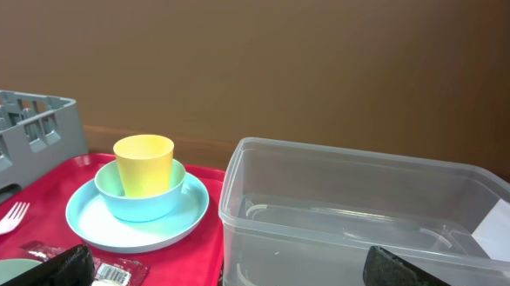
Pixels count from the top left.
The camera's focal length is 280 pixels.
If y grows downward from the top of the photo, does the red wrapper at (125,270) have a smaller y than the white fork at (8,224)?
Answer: no
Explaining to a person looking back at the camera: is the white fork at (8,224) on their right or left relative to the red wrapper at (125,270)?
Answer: right
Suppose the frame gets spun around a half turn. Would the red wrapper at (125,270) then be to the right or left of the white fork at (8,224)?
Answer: left
